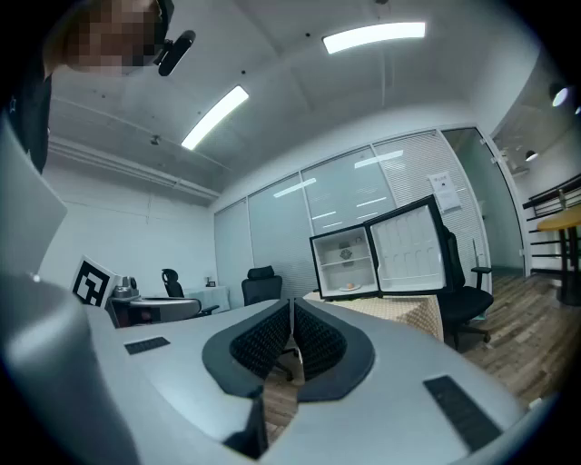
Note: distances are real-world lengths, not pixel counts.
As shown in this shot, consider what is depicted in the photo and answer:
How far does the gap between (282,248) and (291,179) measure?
42.36 inches

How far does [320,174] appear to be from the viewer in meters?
1.859

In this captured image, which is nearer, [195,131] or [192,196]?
[195,131]

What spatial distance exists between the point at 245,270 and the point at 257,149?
2.390m

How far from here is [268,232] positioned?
2.144 m

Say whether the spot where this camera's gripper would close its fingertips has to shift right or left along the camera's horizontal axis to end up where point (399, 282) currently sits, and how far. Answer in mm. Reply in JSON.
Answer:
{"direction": "right", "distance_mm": 582}

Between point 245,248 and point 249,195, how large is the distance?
0.975 m

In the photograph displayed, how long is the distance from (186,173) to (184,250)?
67.87 inches

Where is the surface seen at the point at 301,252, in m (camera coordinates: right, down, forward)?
(0.153, 0.273, 1.843)

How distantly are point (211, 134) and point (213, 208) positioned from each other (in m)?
1.622

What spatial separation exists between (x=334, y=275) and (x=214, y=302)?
7.316 feet

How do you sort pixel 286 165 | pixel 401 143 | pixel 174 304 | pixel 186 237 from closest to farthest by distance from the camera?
pixel 174 304 → pixel 401 143 → pixel 286 165 → pixel 186 237

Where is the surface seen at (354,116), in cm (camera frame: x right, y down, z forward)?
(101.8, -185.0, 168.5)

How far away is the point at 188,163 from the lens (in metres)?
2.583

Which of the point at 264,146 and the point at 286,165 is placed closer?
the point at 286,165

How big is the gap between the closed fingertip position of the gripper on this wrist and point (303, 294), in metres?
1.824

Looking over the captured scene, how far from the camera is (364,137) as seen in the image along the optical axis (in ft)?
5.236

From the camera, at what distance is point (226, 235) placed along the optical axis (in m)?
2.650

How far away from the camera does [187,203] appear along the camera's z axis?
2.615 meters

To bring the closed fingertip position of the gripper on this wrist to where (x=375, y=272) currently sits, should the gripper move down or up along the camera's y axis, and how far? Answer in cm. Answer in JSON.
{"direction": "down", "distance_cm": 19.4}

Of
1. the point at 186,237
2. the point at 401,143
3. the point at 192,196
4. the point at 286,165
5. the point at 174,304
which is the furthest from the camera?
the point at 192,196

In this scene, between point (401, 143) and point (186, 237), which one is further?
point (186, 237)

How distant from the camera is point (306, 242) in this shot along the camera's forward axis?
1832 millimetres

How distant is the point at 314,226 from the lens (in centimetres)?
180.4

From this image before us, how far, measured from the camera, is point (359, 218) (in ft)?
5.076

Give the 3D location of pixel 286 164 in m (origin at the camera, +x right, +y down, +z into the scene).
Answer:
(-0.068, -1.134, 2.151)

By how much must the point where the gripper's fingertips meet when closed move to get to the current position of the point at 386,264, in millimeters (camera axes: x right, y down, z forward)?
(544, 126, 564)
